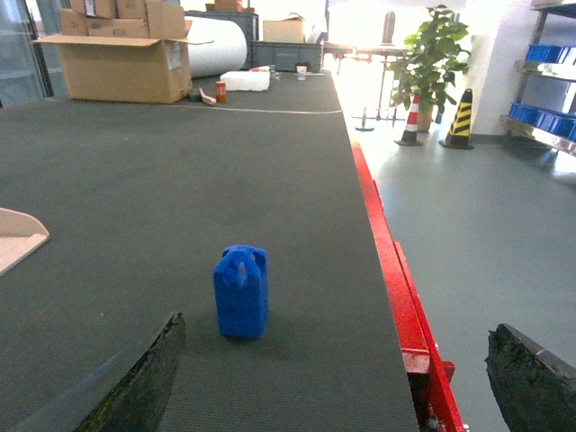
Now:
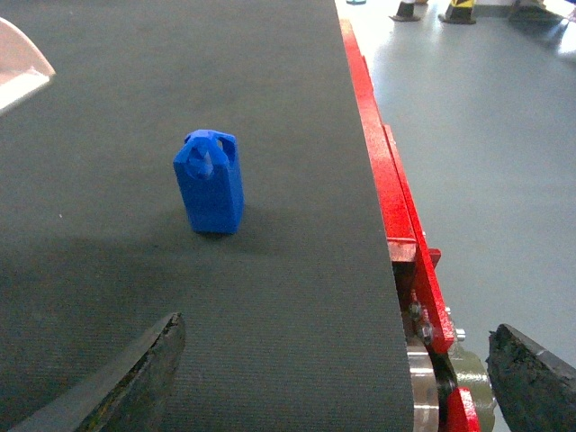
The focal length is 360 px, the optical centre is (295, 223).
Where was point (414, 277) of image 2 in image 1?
[430, 390]
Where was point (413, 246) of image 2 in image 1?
[427, 357]
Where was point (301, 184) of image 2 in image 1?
[320, 294]
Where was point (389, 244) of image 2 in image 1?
[403, 355]
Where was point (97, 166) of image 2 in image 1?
[137, 270]
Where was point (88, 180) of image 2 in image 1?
[129, 282]
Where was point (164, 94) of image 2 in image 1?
[199, 208]
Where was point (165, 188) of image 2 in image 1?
[197, 293]
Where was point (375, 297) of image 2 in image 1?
[392, 408]
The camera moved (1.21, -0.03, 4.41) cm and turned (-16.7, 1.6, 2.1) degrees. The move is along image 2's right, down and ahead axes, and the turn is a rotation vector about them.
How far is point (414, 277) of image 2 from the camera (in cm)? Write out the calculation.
Match in image 1: (430, 390)
Lens distortion: small
With the camera's turn undone = (430, 390) rotated by (16.7, -1.6, -2.1) degrees = (412, 270)
Shift in y = 270 - 277 = -7 px, too small to triangulate
Depth by eye ≈ 33.2 cm
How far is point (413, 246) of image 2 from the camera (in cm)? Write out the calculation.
Match in image 1: (427, 357)
Lens distortion: small
With the camera's turn undone = (427, 357) rotated by (16.7, -1.6, -2.1) degrees = (411, 241)
Shift in y = 241 - 246 = -5 px, too small to triangulate
Depth by eye ≈ 33.7 cm
